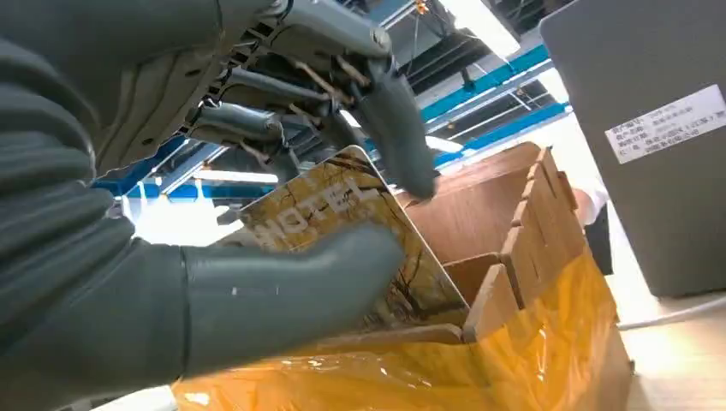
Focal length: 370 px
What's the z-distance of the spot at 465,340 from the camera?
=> 9.6 centimetres
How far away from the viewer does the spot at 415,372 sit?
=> 10.5 centimetres
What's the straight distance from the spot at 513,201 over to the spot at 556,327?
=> 10.3 centimetres
